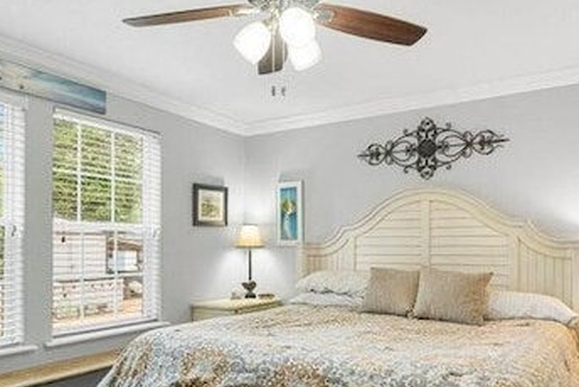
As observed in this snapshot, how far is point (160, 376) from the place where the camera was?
94.0 inches

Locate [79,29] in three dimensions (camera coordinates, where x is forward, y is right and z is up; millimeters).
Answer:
(2976, -1191, 916)

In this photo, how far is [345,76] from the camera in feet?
12.3

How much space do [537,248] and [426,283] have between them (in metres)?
0.88

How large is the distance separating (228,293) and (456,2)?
10.5ft

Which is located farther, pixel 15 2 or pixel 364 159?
pixel 364 159

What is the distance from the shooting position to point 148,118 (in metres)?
4.11

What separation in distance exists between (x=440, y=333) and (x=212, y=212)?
8.26ft

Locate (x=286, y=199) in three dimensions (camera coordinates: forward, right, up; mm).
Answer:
(4821, -28, -72)

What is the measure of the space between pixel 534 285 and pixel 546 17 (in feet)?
5.82

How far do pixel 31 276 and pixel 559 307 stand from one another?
11.0 ft

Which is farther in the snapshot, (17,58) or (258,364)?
(17,58)

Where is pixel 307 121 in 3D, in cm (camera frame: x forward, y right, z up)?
(481, 16, 65)

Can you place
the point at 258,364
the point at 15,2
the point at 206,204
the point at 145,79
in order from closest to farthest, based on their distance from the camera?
1. the point at 258,364
2. the point at 15,2
3. the point at 145,79
4. the point at 206,204

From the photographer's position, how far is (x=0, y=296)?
3049mm

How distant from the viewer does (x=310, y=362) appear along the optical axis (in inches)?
81.2

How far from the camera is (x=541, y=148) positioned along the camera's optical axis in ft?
12.3

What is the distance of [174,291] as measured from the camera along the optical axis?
4.19 metres

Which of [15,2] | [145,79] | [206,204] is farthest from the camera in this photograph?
[206,204]

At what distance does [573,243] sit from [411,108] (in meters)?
1.62

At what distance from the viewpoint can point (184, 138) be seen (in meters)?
4.44

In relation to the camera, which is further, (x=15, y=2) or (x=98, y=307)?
(x=98, y=307)

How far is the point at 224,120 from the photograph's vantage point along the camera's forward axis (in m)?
4.88
